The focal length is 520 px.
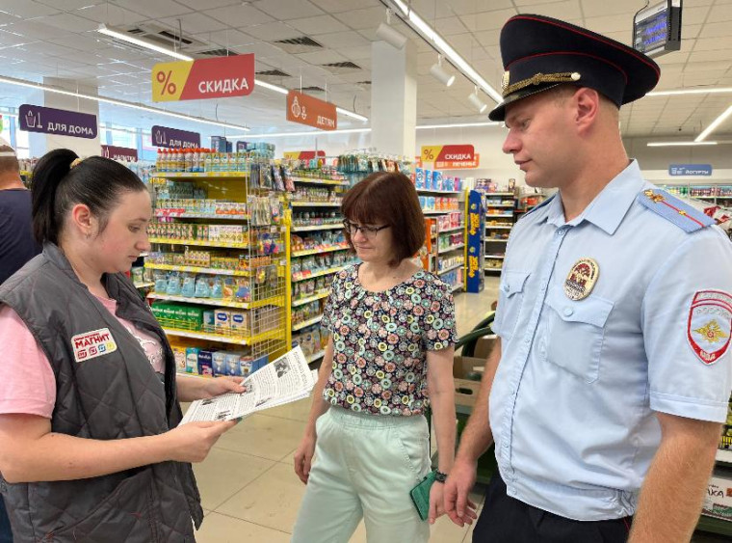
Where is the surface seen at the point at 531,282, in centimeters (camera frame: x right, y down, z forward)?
(40, 3, 126)

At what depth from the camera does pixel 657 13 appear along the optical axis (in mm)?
4430

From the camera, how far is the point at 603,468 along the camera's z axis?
40.9 inches

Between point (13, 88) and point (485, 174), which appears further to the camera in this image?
point (485, 174)

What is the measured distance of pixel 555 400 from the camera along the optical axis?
1.11 m

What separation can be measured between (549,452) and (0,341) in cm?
119

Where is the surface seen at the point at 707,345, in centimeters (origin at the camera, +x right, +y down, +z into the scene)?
(60, 13, 91)

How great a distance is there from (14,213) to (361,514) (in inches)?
94.0

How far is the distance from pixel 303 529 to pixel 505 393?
92 cm

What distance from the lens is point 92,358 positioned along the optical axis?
1.17 metres

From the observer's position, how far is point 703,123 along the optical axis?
16766mm

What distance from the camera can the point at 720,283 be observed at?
0.90 m

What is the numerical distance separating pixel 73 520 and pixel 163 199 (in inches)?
175

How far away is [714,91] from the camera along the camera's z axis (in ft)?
33.5

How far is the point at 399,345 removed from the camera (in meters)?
1.67

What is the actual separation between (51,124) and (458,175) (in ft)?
40.2

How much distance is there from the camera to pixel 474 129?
17.4 metres

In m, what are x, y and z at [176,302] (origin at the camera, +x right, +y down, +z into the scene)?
(-2.01, 0.33, 5.48)

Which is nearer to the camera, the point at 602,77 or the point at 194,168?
the point at 602,77

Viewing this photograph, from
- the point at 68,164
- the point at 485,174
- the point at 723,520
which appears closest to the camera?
the point at 68,164

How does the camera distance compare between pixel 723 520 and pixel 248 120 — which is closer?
pixel 723 520

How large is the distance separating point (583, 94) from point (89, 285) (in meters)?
1.26

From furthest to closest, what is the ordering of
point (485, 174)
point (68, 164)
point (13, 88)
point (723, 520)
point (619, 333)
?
point (485, 174) > point (13, 88) > point (723, 520) > point (68, 164) > point (619, 333)
